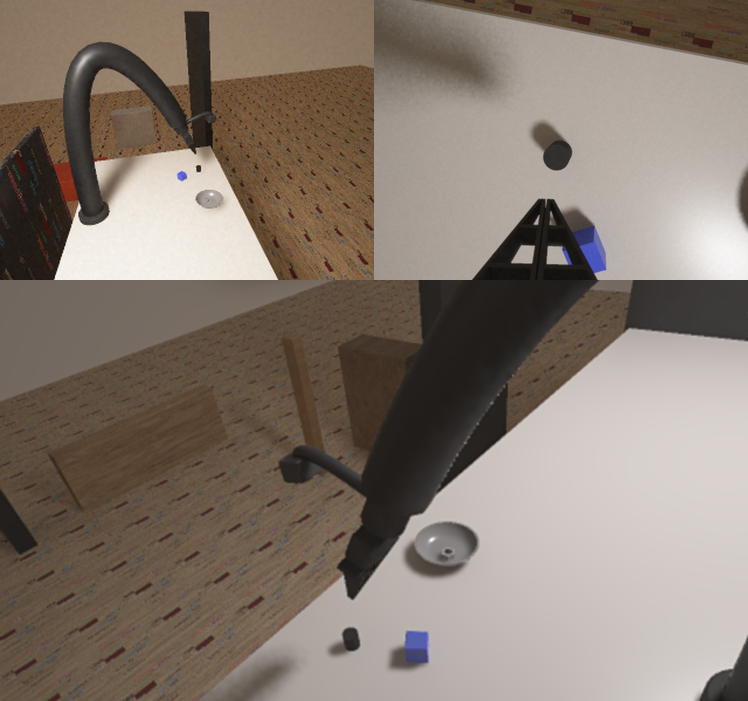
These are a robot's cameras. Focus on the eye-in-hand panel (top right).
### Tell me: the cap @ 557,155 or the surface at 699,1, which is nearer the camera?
cap @ 557,155

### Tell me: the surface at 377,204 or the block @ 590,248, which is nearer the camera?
block @ 590,248

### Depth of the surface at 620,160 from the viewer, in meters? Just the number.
0.203

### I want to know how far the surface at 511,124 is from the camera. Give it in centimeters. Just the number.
21.0

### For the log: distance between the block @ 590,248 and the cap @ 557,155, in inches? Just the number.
2.7

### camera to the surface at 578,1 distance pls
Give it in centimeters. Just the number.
100.6

